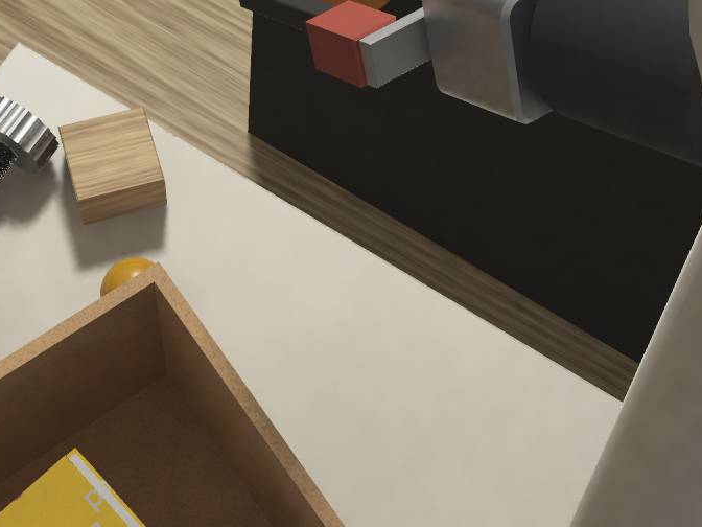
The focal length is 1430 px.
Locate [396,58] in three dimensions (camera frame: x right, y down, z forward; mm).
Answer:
(16, -70, 489)

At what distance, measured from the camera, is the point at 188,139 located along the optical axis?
5.372 feet

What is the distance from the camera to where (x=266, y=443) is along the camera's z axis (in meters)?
0.642

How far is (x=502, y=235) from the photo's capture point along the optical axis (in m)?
1.505

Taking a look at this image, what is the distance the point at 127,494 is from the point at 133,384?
6.1 centimetres

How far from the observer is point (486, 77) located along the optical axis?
18.75 inches

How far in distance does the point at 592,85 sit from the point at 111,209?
0.447 metres

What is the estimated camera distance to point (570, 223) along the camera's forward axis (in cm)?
139.4

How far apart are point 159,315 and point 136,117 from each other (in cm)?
16.6

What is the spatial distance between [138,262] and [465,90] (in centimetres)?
35.7

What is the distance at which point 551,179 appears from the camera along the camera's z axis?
133.9cm

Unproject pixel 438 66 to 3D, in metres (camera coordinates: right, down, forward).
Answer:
(0.030, -0.068, 0.496)

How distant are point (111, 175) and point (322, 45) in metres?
0.341

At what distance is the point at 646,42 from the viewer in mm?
423

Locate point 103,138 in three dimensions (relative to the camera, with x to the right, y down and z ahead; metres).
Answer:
(-0.142, -0.072, 0.823)

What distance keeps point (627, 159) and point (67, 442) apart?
616mm

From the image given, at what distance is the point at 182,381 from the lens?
0.777 meters

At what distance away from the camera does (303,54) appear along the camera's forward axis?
1401 mm
